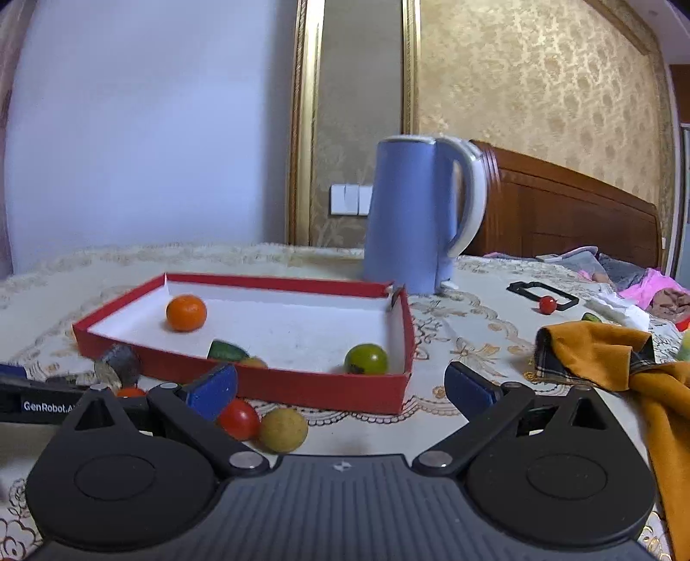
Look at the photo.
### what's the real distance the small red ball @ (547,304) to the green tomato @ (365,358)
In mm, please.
Straight line: 321 mm.

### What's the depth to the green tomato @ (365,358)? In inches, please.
Roughly 9.4 in from the viewpoint.

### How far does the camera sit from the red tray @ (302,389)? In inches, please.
Estimated at 8.4 in.

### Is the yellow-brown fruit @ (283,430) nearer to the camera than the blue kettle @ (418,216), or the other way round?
I'd say the yellow-brown fruit.

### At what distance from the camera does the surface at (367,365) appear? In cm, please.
Depth: 23.7 cm.

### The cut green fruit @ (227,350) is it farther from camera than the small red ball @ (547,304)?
Nope.

